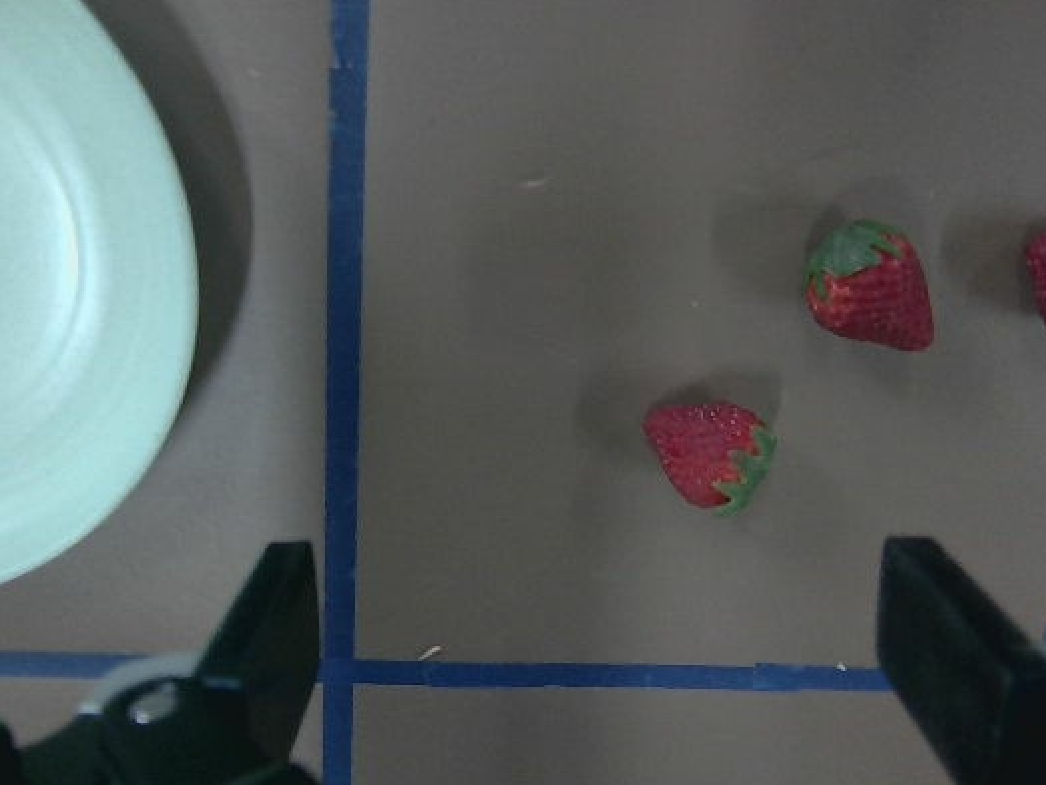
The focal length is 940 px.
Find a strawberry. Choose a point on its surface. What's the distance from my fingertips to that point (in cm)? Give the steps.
Where the fingertips would meet: pixel (595, 564), depth ≈ 15.9 cm
Strawberry: pixel (866, 284), depth ≈ 24.1 cm
Forward = object depth - fingertip depth = 24.1 - 15.9 = 8.2 cm
Right of the fingertips ≈ 7.5 cm
Down from the fingertips ≈ -5.2 cm
Total distance = √(forward² + right² + down²) = √(8.2² + 7.5² + (-5.2)²) = 12.3 cm
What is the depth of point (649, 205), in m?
0.260
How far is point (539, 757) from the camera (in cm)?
32.0
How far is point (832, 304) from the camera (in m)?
0.248
